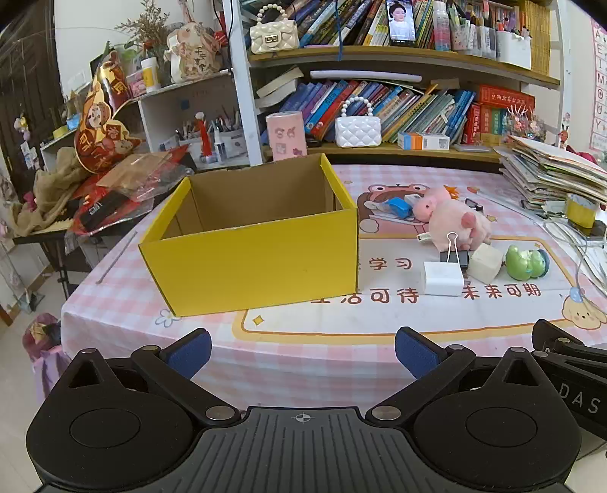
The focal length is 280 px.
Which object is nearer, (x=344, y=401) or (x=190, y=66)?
(x=344, y=401)

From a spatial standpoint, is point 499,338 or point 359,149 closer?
point 499,338

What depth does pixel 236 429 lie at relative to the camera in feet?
0.18

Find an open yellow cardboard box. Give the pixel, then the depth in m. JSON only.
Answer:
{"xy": [250, 243], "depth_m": 0.284}

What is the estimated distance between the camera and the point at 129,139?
30.80 inches

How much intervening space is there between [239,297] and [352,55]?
0.69m

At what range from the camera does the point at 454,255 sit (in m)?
0.35

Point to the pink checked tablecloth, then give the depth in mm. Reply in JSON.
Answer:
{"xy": [125, 303], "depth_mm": 368}

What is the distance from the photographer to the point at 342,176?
0.66 meters

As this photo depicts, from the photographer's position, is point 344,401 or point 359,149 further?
point 359,149

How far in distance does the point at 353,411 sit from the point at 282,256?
24.5cm

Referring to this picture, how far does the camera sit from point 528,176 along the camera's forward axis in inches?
18.60

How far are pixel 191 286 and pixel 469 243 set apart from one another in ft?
1.23

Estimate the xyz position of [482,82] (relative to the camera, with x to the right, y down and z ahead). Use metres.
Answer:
(0.580, -0.583, 0.647)

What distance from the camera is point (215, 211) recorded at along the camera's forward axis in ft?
1.58

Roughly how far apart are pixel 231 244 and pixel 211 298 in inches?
3.30

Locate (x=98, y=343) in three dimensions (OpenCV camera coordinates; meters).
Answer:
(-0.355, 0.140, 0.377)

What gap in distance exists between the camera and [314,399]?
312mm

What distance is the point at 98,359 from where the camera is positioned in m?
0.07
